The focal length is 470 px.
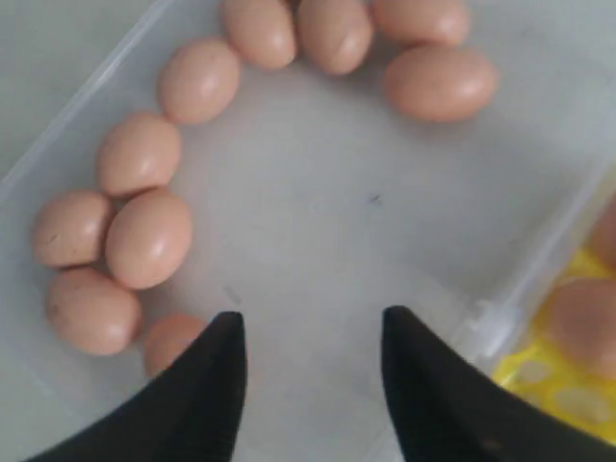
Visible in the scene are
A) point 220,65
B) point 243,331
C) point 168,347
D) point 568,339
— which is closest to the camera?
point 243,331

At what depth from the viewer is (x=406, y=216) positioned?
0.909ft

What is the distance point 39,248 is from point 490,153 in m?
0.26

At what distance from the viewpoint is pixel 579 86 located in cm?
27.9

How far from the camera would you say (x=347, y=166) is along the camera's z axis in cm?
28.8

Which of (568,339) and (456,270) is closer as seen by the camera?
(568,339)

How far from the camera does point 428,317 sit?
264mm

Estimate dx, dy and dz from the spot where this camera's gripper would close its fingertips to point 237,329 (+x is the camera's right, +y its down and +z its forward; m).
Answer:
(-0.017, -0.007, -0.013)

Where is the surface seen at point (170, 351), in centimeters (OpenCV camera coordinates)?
(-6.7, 6.9, 23.5)

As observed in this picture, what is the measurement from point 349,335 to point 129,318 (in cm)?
12.0

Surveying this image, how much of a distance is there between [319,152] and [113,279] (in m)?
0.14

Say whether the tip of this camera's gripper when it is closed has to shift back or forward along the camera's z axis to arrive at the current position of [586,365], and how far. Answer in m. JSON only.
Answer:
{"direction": "forward", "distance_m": 0.082}

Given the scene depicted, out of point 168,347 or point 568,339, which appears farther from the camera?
point 168,347

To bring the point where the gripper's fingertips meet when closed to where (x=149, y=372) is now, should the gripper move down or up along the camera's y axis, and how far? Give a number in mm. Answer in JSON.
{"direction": "down", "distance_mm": 47}

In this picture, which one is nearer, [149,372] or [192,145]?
[149,372]

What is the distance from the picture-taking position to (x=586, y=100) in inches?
10.90

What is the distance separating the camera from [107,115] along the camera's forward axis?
321mm

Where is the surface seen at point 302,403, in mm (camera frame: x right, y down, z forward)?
(-2, 107, 265)

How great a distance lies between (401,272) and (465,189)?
0.200 feet

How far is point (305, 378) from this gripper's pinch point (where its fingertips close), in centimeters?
15.9

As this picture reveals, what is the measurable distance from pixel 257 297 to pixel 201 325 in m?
0.04

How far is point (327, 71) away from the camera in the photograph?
10.84 inches

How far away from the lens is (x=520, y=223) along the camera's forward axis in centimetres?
26.7

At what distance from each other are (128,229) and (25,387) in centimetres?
13.2

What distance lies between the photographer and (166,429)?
0.227 ft

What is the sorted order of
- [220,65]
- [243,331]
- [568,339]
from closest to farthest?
[243,331] → [568,339] → [220,65]

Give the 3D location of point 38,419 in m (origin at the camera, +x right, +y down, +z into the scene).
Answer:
(-0.161, 0.125, 0.288)
